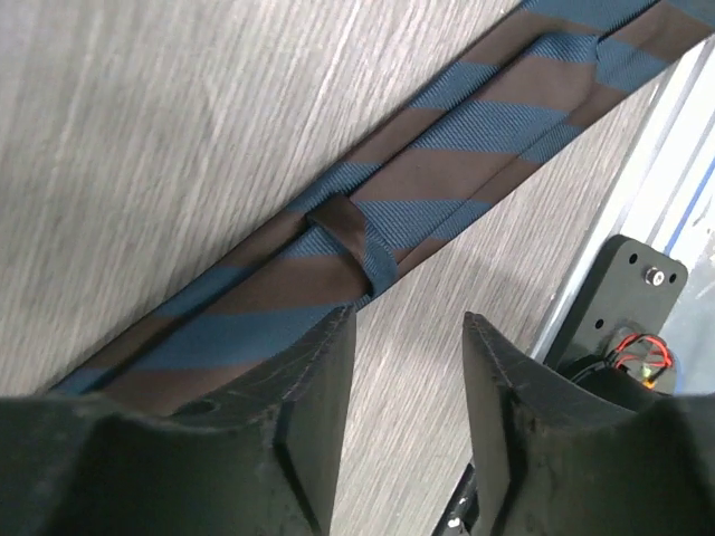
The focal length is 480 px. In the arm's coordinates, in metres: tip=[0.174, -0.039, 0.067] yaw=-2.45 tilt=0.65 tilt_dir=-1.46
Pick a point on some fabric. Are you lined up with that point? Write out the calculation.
Fabric: at (569, 53)
Going straight down, the gripper lands at: (361, 273)
Gap right in the image ≈ 0.097 m
Gap up in the image ≈ 0.084 m
Image right, in the arm's axes = (cos(yaw), sin(yaw)) = (cos(-2.45), sin(-2.45)) = (-0.770, -0.638)
Image up, in the arm's axes = (-sin(yaw), cos(yaw)) = (0.638, -0.770)
Move = gap right × image right + gap up × image up = 0.097 × (-0.770, -0.638) + 0.084 × (0.638, -0.770) = (-0.021, -0.127) m
Goal = tip + move = (0.174, -0.039) + (-0.021, -0.127) = (0.153, -0.166) m
Length of the move = √((-0.021)² + (-0.127)²) = 0.129 m
Lined up (within 0.02 m)? 0.129 ≥ 0.02, so no
